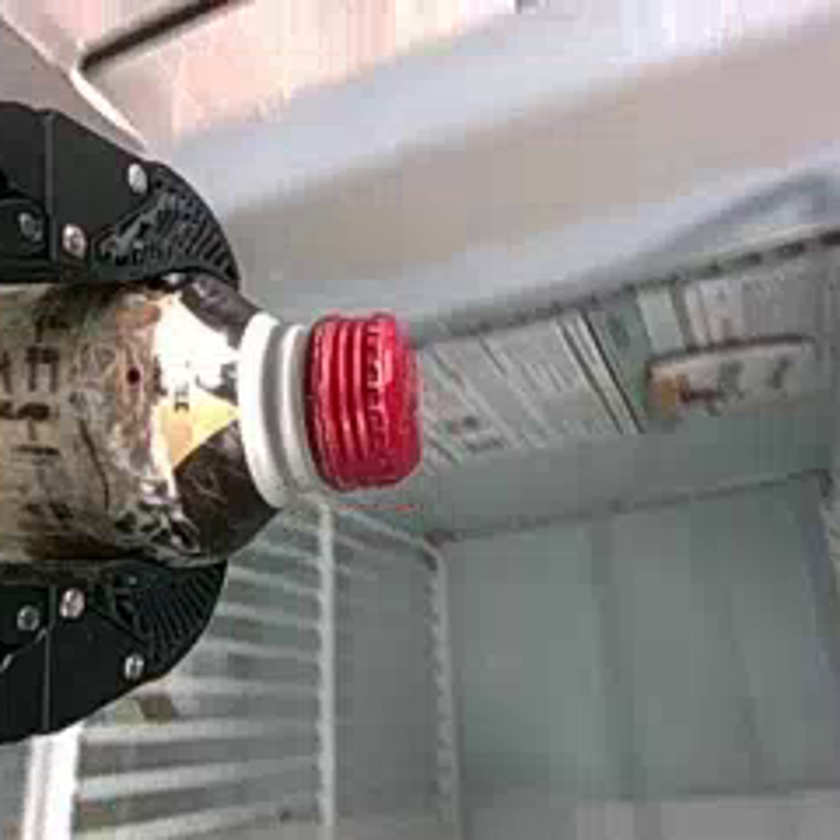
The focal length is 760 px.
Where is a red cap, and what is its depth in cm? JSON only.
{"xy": [358, 376], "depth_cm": 13.3}
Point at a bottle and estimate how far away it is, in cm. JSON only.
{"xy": [85, 421], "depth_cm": 13.1}
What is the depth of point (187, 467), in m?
0.133
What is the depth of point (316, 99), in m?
0.227
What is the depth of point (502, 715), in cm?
54.2
